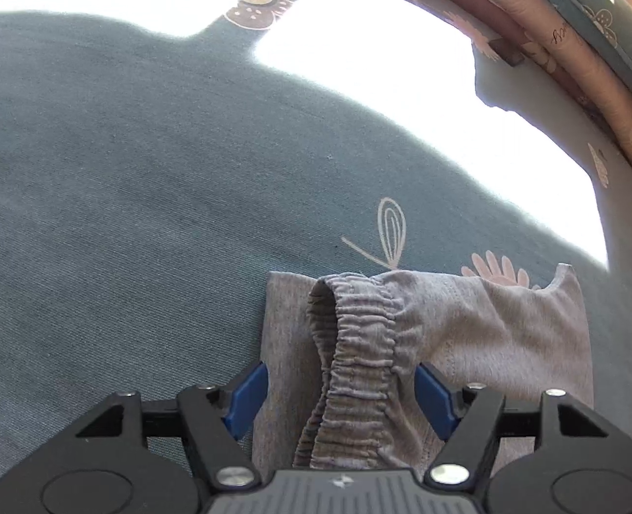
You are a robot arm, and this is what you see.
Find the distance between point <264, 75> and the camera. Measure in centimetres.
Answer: Measured from the camera, point <264, 75> is 30.4 centimeters away.
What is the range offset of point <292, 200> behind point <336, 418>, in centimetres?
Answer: Taking point <336, 418> as the reference, point <292, 200> is farther away by 10.2 centimeters.
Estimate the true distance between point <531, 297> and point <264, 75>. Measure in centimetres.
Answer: The estimated distance from point <264, 75> to point <531, 297> is 31.0 centimeters.
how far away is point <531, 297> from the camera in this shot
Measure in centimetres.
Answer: By my estimate, point <531, 297> is 27.7 centimeters from the camera.
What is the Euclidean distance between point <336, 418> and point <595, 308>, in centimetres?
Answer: Measured in 3D, the distance from point <336, 418> to point <595, 308> is 42.4 centimeters.
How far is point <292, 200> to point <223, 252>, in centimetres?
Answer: The 3D distance between point <292, 200> and point <223, 252> comes to 6.5 centimeters.
